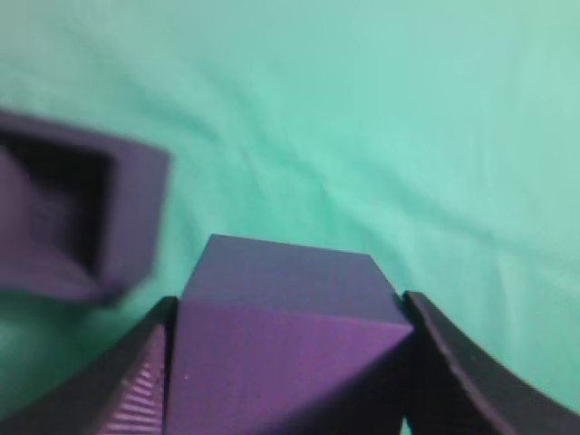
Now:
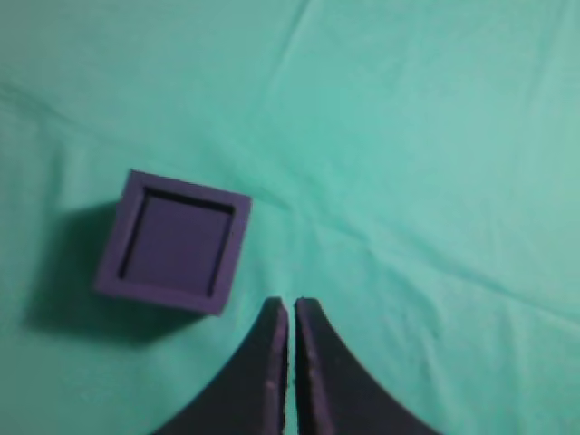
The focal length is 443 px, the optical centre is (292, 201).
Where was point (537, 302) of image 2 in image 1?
[538, 256]
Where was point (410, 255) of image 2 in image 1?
[378, 197]
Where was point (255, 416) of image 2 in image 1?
on the gripper
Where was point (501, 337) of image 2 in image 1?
[487, 298]
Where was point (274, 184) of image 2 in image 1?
[198, 105]
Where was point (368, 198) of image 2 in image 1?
[327, 125]
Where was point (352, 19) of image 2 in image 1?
out of view
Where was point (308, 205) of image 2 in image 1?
[243, 133]
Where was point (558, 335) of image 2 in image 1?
[560, 297]
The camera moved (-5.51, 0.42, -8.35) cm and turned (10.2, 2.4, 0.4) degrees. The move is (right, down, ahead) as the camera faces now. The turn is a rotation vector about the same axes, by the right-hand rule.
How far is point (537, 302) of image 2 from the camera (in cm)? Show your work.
Match in image 1: (538, 256)
Lens distortion: small
With the camera's turn undone = (538, 256) rotated by (-10.2, -2.4, -0.4) degrees = (524, 335)
Parallax in y = 335 - 302 = 33 px
Pixels from centre = 335 - 201 = 134 px
Depth = (focal length · move down - pixels from centre · move ahead) / parallax = (443 · 0.42 - 134 · (-8.35)) / 33 = (186.06 - (-1118.9)) / 33 = 1304.96 / 33 = 39.5 cm
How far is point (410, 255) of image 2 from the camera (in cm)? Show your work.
Match in image 1: (378, 197)
Lens distortion: small
With the camera's turn undone = (378, 197) rotated by (-10.2, -2.4, -0.4) degrees = (360, 276)
Parallax in x = 360 - 410 = -50 px
Pixels from centre = 360 - 292 = 68 px
Depth = (focal length · move right - pixels from centre · move ahead) / parallax = (443 · (-5.51) - 68 · (-8.35)) / (-50) = (-2440.93 - (-567.8)) / (-50) = -1873.13 / (-50) = 37.5 cm
